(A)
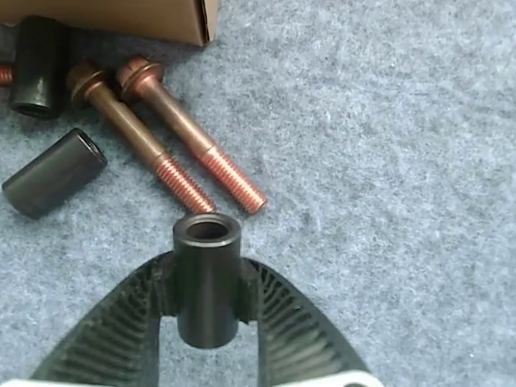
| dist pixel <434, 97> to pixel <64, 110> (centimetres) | 14.8 |
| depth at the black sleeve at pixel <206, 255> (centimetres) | 10.5 |
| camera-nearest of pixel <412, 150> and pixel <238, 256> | pixel <238, 256> |
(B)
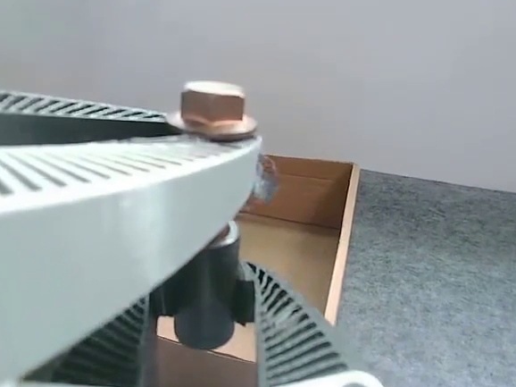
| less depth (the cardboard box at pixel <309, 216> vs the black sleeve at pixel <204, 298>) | black sleeve |
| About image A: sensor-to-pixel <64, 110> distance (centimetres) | 15.9 |
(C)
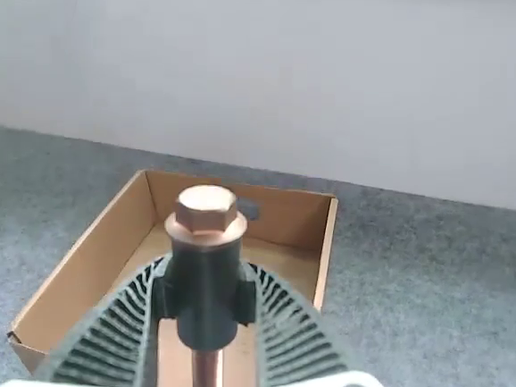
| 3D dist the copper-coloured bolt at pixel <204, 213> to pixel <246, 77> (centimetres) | 34.3 |
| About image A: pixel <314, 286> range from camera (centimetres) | 15.5 |
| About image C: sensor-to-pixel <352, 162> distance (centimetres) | 45.0 |
